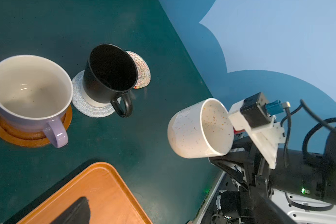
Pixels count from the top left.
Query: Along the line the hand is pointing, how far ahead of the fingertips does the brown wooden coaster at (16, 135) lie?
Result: ~0.148 m
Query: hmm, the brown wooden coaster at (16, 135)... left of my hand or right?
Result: left
